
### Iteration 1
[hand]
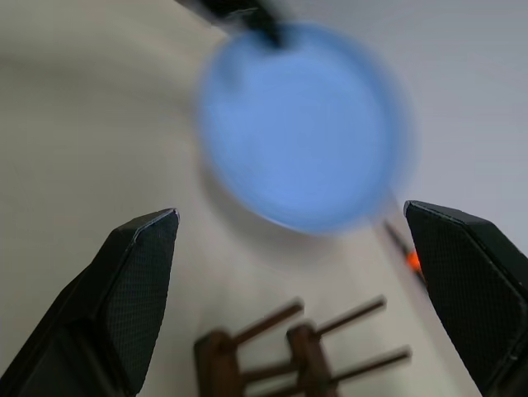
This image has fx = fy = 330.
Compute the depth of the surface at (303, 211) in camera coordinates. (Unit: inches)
11.4 inches

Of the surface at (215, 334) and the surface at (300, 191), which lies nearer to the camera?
The surface at (215, 334)

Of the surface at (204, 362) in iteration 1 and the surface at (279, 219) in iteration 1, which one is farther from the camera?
The surface at (279, 219) in iteration 1


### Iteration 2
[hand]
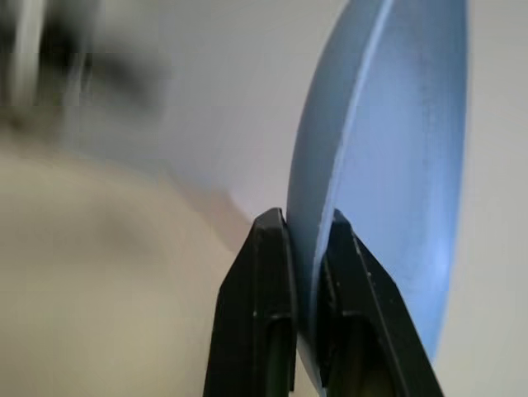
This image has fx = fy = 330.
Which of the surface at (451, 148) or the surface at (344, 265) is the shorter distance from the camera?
The surface at (344, 265)

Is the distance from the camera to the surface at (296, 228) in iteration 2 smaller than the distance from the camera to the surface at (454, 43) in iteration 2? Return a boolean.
True

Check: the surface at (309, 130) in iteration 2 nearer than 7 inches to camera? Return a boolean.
True

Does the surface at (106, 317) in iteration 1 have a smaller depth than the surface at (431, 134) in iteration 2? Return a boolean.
True

